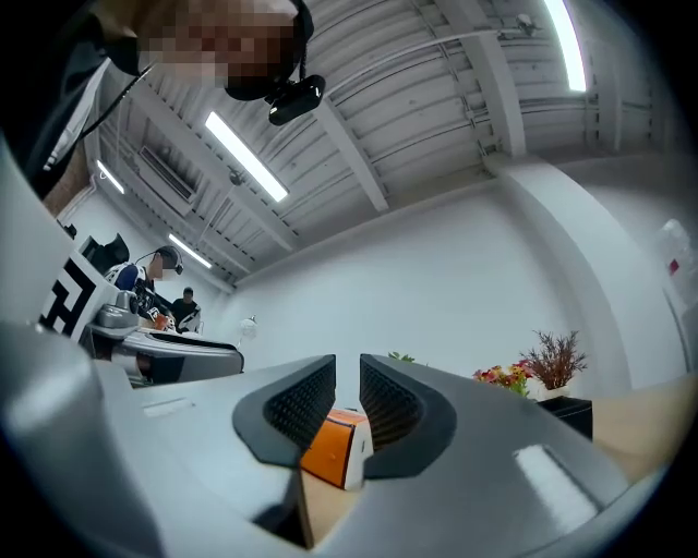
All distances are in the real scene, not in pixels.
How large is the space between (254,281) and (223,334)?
1393 millimetres

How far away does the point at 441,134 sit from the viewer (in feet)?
4.244

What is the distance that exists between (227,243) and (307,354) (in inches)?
122.23

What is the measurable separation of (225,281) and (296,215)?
298.1cm

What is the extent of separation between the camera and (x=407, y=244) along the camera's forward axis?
1.579 m

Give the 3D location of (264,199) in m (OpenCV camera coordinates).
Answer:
(-1.326, -1.183, 2.260)

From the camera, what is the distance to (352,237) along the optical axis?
2.115 metres

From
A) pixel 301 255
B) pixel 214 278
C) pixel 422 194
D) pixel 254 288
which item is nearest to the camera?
pixel 422 194

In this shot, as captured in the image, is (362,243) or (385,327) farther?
(362,243)

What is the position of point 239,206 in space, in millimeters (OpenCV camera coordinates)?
(-1615, -1019, 2043)

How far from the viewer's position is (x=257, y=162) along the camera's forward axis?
128.3 centimetres

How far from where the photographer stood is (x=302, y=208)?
232.5 centimetres

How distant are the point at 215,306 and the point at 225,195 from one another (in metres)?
3.360

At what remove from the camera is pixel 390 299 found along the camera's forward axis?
4.574 ft

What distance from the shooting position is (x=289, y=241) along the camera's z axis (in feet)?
8.425

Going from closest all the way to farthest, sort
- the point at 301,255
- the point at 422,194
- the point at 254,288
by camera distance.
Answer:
the point at 422,194 < the point at 301,255 < the point at 254,288

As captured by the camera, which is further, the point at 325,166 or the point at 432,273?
the point at 325,166

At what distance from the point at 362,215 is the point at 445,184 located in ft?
3.508

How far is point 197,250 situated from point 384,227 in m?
4.787

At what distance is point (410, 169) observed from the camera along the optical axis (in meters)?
1.691

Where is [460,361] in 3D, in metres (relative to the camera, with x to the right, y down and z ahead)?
(0.702, 0.541, 0.863)

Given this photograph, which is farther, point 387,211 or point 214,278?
point 214,278

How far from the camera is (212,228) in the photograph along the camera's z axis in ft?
9.327
